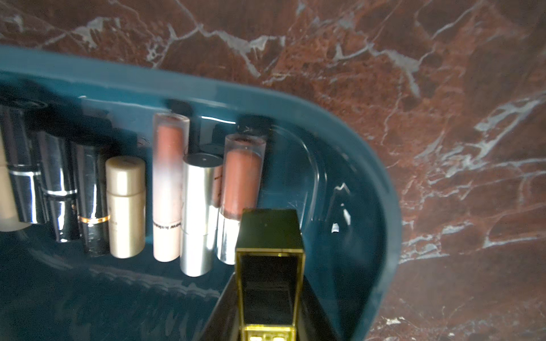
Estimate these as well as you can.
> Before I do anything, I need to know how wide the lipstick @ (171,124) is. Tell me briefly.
Roughly 1.8 cm.
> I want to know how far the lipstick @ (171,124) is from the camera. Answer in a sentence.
It's 10.4 cm away.
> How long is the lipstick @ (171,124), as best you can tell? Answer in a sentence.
I'd say 9.3 cm.
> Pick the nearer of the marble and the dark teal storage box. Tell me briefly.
Should be the marble.
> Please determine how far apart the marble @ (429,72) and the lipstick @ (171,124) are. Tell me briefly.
Looks like 14.0 cm.
